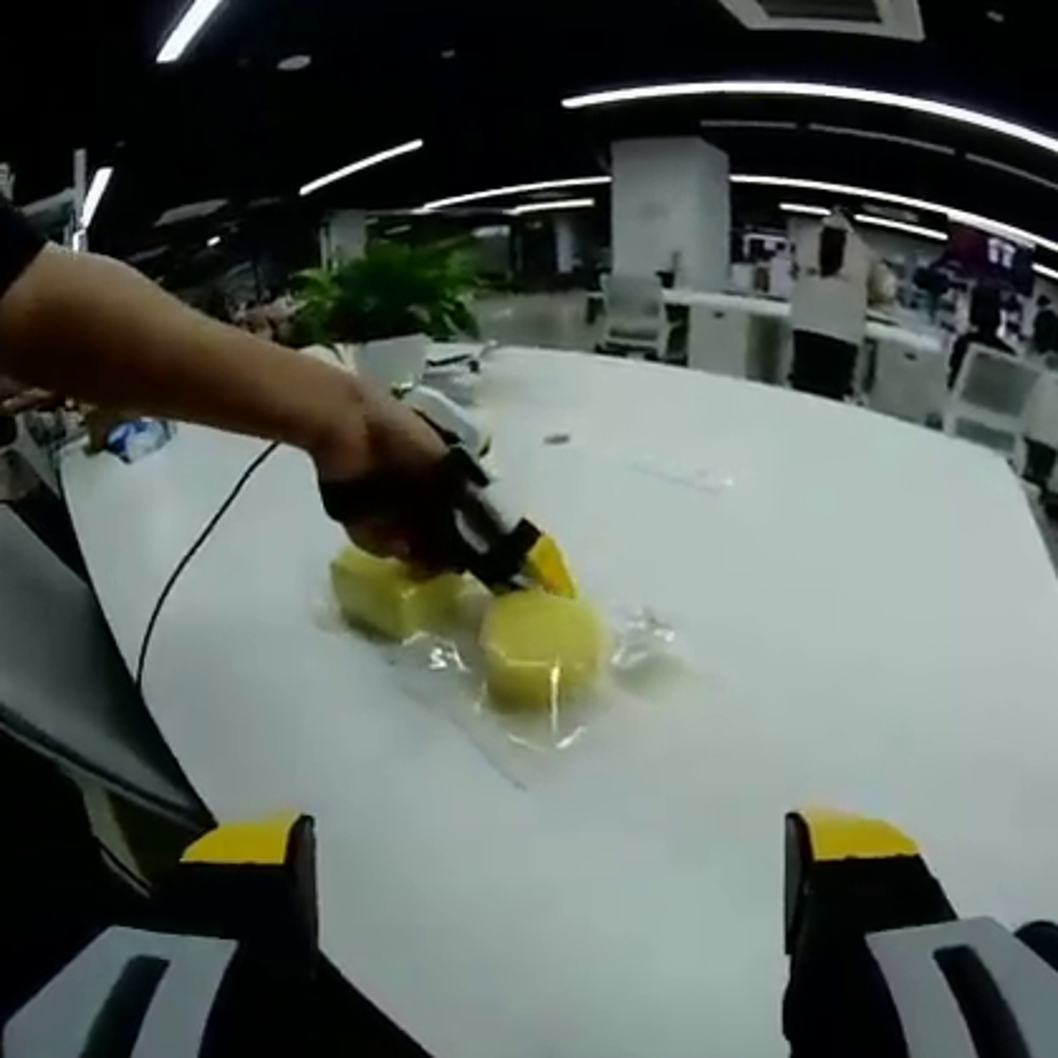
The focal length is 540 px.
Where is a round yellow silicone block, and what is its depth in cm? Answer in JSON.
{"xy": [546, 645], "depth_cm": 32.4}
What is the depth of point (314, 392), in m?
0.283
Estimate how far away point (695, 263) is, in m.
4.539
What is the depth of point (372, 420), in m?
0.307
